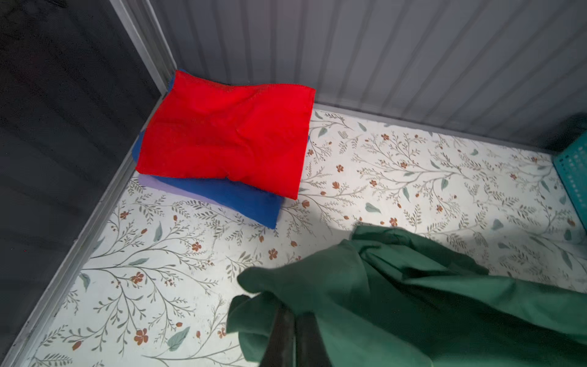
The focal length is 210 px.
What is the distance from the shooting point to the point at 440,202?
423 millimetres

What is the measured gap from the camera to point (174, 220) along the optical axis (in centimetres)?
35.8

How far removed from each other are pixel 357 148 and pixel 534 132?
0.456 metres

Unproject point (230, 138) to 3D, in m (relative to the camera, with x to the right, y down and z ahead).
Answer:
(-0.106, -0.072, 0.347)

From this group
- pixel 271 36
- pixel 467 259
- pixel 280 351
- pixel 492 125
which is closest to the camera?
pixel 280 351

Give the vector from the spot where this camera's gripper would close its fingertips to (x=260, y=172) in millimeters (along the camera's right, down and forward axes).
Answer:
(-53, -69, 245)

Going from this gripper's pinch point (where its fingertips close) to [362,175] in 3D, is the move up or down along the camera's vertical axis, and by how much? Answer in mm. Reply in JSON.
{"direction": "up", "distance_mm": 67}

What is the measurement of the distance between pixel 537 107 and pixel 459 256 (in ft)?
1.250

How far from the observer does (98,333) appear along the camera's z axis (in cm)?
28.4

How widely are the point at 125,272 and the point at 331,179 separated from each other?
1.244 ft

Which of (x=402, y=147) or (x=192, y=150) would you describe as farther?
(x=402, y=147)

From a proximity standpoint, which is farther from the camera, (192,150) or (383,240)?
(383,240)

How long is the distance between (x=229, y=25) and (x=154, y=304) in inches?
19.04

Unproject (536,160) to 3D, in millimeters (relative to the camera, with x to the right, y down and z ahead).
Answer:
(585, -52, 495)

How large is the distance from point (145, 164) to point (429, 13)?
1.697 feet

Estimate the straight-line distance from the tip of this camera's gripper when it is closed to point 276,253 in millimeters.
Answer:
266

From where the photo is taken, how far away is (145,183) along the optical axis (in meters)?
0.372

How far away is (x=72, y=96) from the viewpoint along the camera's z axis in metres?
0.330

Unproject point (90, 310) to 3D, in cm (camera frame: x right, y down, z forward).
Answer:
(-29.1, 16.9, 29.4)

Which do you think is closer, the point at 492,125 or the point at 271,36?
the point at 271,36

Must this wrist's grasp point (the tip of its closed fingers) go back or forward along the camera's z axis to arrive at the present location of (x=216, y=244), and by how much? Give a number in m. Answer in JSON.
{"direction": "forward", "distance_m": 0.254}

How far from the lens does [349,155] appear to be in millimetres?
452

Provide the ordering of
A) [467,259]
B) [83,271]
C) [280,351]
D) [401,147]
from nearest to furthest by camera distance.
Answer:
[280,351]
[83,271]
[467,259]
[401,147]

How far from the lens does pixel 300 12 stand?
0.377 metres

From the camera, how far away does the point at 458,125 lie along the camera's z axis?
52.8cm

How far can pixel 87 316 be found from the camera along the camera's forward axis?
291 mm

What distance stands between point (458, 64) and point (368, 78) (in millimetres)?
168
